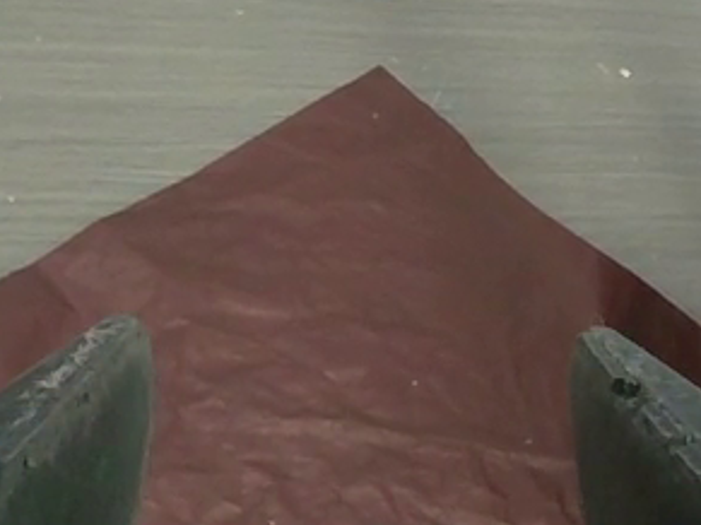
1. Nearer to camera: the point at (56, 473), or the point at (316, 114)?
the point at (56, 473)
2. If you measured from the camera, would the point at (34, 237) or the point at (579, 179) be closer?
The point at (34, 237) is nearer.
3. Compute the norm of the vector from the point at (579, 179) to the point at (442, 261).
roughly 0.129 m
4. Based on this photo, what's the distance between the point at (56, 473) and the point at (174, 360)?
roughly 0.442 m
